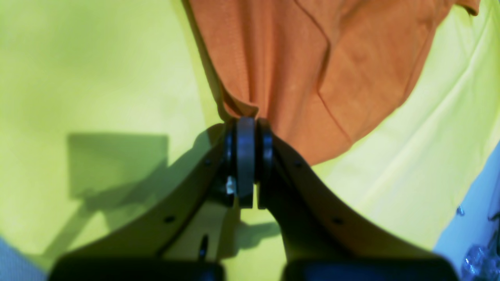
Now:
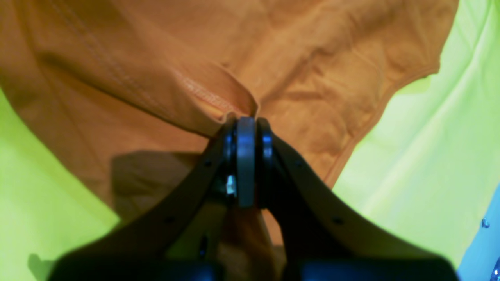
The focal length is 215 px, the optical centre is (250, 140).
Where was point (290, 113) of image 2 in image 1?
[325, 94]
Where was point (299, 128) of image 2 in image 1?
[331, 108]
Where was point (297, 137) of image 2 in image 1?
[328, 117]
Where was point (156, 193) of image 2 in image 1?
hidden
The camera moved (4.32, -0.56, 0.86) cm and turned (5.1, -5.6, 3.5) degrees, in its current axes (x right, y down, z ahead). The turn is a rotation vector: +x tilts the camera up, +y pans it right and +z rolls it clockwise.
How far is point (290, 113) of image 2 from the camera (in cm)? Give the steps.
Same point in image 1: (325, 94)
Lens distortion: small
Without the rotation = (325, 94) rotated by (-5.1, 5.6, -3.5) degrees = (346, 107)
Shift in x = 346 - 290 = 56 px
Pixels from centre = 346 - 250 = 96 px
Depth = (focal length × move right - pixels from centre × move ahead) / shift = (215 × 4.32 - 96 × 0.86) / 56 = (928.8 - 82.56) / 56 = 846.24 / 56 = 15.1 cm
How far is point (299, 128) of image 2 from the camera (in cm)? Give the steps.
Same point in image 1: (331, 108)
Lens distortion: small
Without the rotation = (331, 108) rotated by (-5.1, 5.6, -3.5) degrees = (353, 121)
Shift in x = 353 - 299 = 54 px
Pixels from centre = 353 - 250 = 103 px
Depth = (focal length × move right - pixels from centre × move ahead) / shift = (215 × 4.32 - 103 × 0.86) / 54 = (928.8 - 88.58) / 54 = 840.22 / 54 = 15.6 cm
